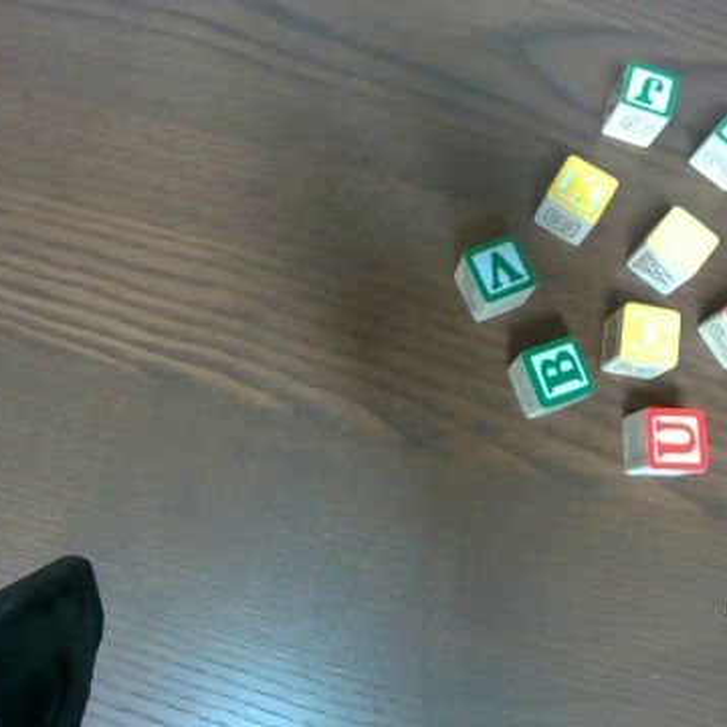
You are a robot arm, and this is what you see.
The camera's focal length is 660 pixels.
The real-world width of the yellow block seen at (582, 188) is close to 3 cm.
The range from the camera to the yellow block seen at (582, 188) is 35 cm.
